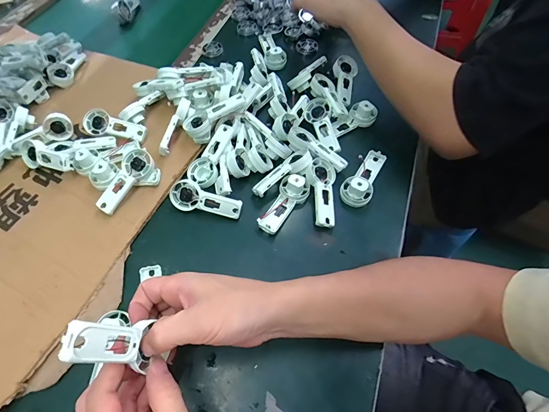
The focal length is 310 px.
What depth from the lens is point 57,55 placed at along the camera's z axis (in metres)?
0.535

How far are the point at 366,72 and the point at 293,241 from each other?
0.931 ft

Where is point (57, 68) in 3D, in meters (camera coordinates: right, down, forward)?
(-0.376, -0.239, 0.504)

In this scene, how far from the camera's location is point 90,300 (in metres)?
0.336

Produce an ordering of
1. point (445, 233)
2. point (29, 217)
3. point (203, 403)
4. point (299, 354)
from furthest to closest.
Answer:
point (445, 233) > point (29, 217) > point (299, 354) > point (203, 403)

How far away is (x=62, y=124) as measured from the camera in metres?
0.440

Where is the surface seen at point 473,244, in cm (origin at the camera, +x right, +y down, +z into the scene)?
(69.6, 13.6, 120.6)

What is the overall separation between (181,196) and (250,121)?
0.150 metres

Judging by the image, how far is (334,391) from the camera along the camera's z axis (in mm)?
324

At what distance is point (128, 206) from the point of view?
0.395 metres

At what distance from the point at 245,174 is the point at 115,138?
201 mm

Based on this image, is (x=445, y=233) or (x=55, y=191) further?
(x=445, y=233)

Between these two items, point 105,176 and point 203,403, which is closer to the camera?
point 203,403

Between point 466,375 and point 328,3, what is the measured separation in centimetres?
58.8

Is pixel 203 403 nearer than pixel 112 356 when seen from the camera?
No

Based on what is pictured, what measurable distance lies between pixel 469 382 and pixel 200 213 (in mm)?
454

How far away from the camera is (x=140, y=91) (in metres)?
0.471

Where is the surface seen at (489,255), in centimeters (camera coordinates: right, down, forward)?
(77.9, 18.4, 125.5)

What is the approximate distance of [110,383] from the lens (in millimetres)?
206

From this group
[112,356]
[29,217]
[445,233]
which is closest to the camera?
[112,356]

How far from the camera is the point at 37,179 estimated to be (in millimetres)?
413

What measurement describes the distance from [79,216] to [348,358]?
0.362 m

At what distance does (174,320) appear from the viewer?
8.74 inches
